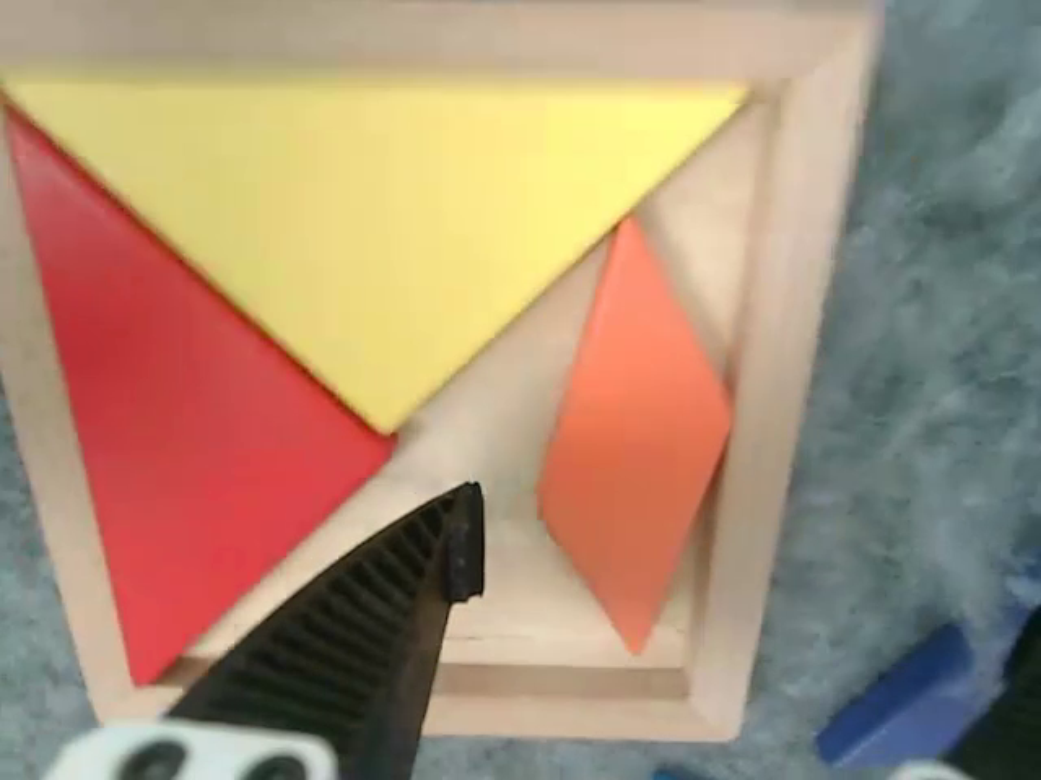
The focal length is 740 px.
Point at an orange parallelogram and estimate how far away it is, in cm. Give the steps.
Position in the image: (633, 454)
Opposite edges: (558, 412), (721, 460)
Size in the image = √((721 − 558)² + (460 − 412)²) = 170 px
True size ≈ 2.8 cm
Distance = focal length × true size ÷ size in the image = 740 × 2.8 ÷ 170 = 12.2 cm
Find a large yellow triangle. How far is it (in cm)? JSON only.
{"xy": [373, 210], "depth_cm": 10.9}
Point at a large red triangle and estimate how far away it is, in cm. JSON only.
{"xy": [181, 441], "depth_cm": 12.3}
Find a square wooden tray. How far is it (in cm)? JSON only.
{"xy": [802, 309], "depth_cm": 11.2}
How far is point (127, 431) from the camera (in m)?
0.123
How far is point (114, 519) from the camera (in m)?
0.129
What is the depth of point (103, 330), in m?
0.116
